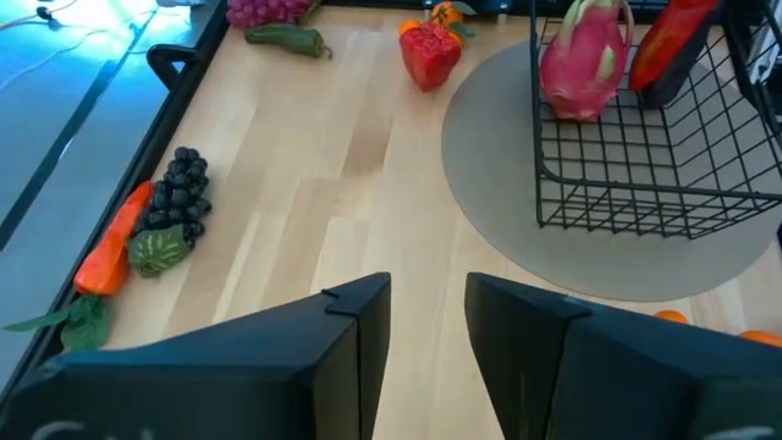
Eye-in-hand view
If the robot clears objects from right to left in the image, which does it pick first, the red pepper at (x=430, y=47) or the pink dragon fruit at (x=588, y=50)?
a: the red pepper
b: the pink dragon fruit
b: the pink dragon fruit
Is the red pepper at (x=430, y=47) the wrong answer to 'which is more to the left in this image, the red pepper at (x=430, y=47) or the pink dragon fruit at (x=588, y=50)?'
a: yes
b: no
b: no
